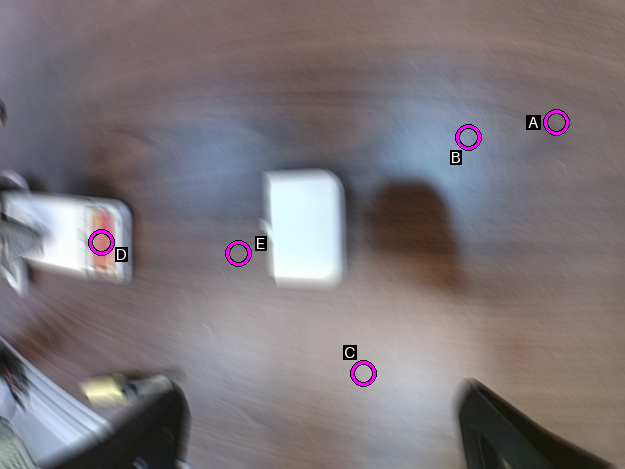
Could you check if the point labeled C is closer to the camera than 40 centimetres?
yep
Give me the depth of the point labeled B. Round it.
14 centimetres
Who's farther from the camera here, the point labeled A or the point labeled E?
the point labeled E
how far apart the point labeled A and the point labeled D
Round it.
29 centimetres
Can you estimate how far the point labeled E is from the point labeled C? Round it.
10 centimetres
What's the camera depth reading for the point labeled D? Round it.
20 centimetres
